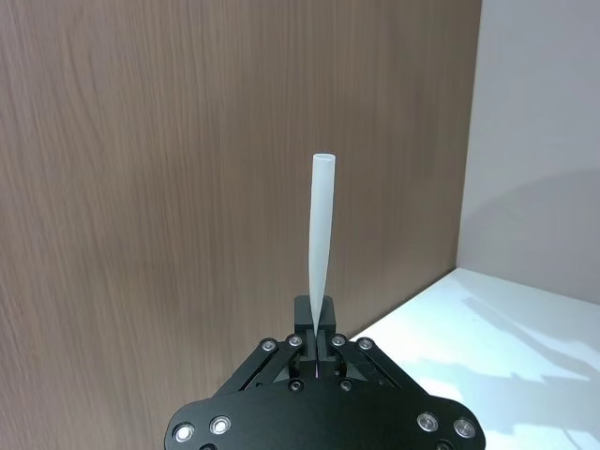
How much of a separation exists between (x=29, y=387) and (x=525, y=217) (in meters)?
0.750

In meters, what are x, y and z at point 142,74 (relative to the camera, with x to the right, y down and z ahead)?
(-0.118, -0.115, 0.276)

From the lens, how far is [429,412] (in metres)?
0.126

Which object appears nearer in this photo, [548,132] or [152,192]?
[152,192]

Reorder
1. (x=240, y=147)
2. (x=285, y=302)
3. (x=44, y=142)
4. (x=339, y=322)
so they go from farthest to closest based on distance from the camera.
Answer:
(x=339, y=322), (x=285, y=302), (x=240, y=147), (x=44, y=142)

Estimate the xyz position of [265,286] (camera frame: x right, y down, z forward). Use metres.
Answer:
(-0.037, 0.066, 0.411)

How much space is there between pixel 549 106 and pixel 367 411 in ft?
2.230

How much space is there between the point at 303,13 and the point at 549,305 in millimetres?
613

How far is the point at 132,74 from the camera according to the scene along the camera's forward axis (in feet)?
0.890

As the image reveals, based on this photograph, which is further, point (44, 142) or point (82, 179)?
point (82, 179)

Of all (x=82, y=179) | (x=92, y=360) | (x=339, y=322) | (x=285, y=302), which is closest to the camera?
(x=82, y=179)

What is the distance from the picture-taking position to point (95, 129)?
261 mm

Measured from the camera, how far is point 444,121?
63.2cm

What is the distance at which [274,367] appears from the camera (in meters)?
0.148

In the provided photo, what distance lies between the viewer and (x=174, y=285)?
1.087 feet

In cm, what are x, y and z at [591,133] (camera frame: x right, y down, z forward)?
(46.5, -14.9, 58.1)

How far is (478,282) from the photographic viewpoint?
72.2 cm

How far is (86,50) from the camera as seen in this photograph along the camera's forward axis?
248 mm

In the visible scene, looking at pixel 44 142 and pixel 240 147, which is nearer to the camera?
pixel 44 142

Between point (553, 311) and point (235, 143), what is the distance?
0.590m

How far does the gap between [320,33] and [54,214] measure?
309 mm

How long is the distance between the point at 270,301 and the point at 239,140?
183 mm

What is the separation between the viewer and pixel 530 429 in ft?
1.255
